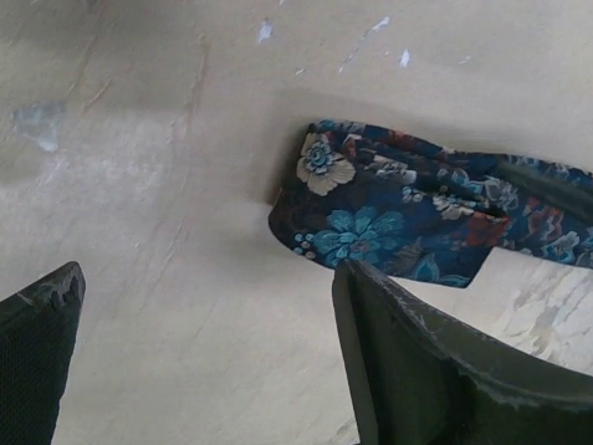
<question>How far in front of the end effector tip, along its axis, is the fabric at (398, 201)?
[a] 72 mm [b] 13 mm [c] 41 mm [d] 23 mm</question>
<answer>c</answer>
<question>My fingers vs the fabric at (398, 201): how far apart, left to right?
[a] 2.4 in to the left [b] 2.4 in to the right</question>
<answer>b</answer>
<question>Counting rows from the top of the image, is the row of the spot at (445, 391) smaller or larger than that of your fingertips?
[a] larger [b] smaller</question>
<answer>a</answer>
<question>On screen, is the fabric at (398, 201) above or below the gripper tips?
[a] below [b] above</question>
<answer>b</answer>
